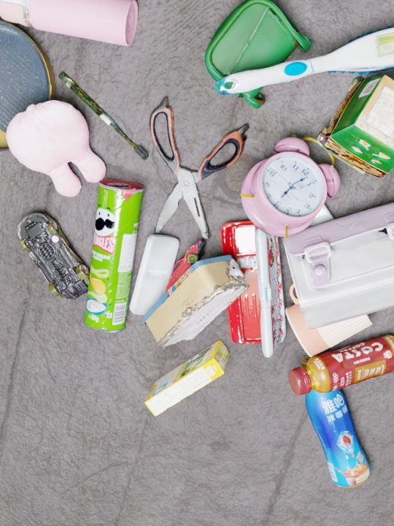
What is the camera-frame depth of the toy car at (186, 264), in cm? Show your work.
Edge pixels: (205, 239), (166, 287)
Actual size across the line of sight ≈ 9.8 cm
Apparent size = √((205 − 166)² + (287 − 239)²) = 62 px
Focal length ≈ 670 px
Distance from the camera = focal length × actual size ÷ apparent size = 670 × 9.8 ÷ 62 = 105.9 cm
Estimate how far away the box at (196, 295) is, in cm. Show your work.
Edge pixels: (154, 337), (236, 262)
Actual size across the line of sight ≈ 17.0 cm
Apparent size = √((236 − 154)² + (337 − 262)²) = 111 px
Distance from the camera = focal length × actual size ÷ apparent size = 670 × 17.0 ÷ 111 = 102.6 cm
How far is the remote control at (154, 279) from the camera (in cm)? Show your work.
Edge pixels: (164, 234), (141, 315)
Actual size across the line of sight ≈ 13.5 cm
Apparent size = √((164 − 141)² + (315 − 234)²) = 84 px
Distance from the camera = focal length × actual size ÷ apparent size = 670 × 13.5 ÷ 84 = 107.7 cm
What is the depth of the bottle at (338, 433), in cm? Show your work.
Edge pixels: (320, 392), (354, 486)
Actual size across the line of sight ≈ 16.0 cm
Apparent size = √((354 − 320)² + (486 − 392)²) = 100 px
Distance from the camera = focal length × actual size ÷ apparent size = 670 × 16.0 ÷ 100 = 107.2 cm
